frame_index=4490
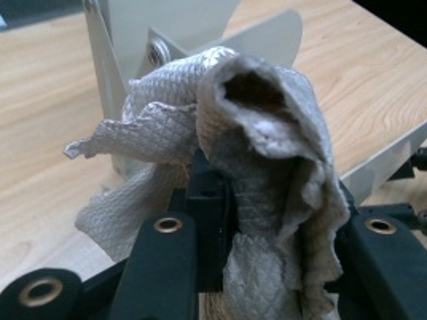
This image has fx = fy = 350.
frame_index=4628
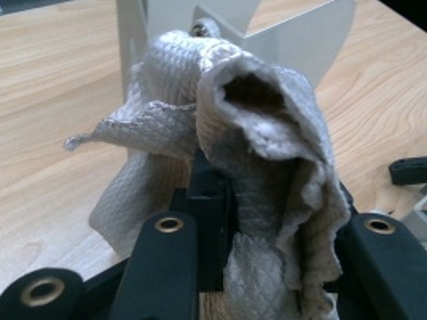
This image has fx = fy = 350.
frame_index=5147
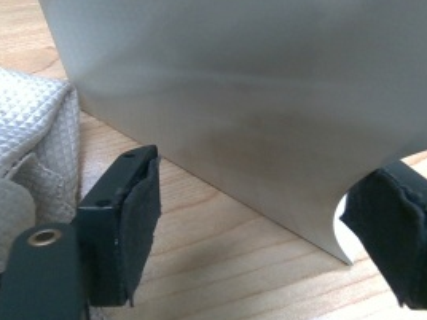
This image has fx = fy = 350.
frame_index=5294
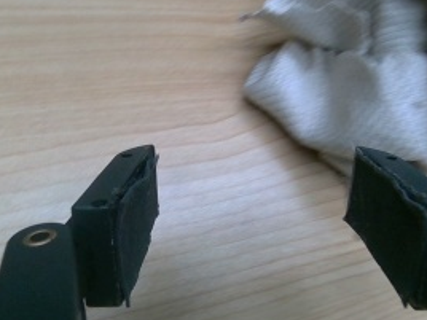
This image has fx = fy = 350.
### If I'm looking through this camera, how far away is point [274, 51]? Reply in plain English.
The estimated depth of point [274, 51] from the camera is 178 mm.

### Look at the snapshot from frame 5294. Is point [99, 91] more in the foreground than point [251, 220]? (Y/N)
N

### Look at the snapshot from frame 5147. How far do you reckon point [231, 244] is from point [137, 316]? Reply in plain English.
Straight-line distance, point [231, 244] to point [137, 316]: 44 mm.

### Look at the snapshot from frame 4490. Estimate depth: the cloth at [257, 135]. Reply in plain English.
The cloth at [257, 135] sits 71 mm from the camera.

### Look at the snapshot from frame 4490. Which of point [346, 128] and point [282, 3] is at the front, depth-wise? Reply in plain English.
Of point [282, 3] and point [346, 128], the one nearer the lens is point [346, 128].

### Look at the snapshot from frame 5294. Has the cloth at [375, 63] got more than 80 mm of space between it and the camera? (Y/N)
Y

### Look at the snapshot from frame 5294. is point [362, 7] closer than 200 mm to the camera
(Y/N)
Y

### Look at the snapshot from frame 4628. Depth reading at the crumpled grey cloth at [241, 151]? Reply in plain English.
The crumpled grey cloth at [241, 151] is at a depth of 82 mm.

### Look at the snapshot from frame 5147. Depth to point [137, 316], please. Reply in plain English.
The image puts point [137, 316] at a depth of 126 mm.

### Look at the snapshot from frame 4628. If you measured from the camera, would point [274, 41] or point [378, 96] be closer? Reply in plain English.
Looking at point [274, 41] and point [378, 96], the camera sits closer to point [274, 41].

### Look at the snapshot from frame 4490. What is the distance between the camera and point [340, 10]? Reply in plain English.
Looking through the camera, point [340, 10] is about 485 mm away.

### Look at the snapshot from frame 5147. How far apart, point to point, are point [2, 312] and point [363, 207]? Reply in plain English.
Measured point to point, point [2, 312] and point [363, 207] are 81 mm apart.

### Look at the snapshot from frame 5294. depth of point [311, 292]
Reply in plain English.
The range from the camera to point [311, 292] is 122 mm.

